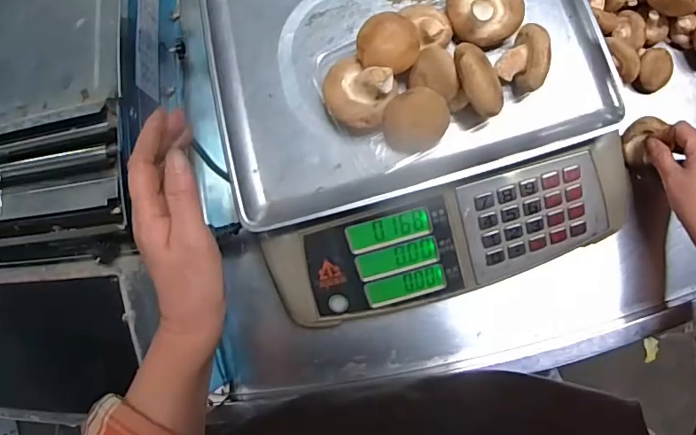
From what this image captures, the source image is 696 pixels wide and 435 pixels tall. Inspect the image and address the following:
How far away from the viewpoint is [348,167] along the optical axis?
0.429 m

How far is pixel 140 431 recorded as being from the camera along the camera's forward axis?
1.020 feet

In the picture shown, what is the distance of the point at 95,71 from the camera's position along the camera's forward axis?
394mm

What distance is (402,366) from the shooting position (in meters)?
0.525

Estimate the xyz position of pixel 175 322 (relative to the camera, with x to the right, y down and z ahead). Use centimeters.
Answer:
(-11.1, 7.0, 33.7)

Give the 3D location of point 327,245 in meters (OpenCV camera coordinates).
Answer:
(-0.018, 0.025, 0.473)

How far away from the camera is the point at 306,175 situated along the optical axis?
43.5cm

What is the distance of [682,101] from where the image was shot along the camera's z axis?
50.8cm

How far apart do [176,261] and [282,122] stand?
0.554 ft

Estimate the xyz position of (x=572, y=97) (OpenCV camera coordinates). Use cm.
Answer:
(19.2, -10.0, 43.0)

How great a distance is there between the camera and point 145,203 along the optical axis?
330 millimetres

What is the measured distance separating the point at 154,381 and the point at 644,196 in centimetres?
48.3

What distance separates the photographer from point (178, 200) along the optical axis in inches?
12.94

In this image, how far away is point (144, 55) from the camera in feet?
1.459
